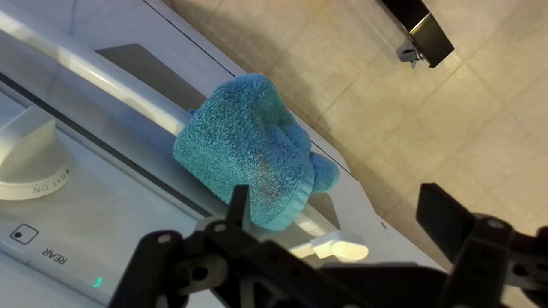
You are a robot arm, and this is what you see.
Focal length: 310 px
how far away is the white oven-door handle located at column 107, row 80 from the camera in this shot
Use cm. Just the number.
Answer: 23.5
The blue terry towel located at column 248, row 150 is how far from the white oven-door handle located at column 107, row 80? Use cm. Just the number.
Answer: 11.7
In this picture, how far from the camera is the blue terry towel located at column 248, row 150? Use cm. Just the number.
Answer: 25.2
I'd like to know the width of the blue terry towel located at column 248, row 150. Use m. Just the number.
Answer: 0.117
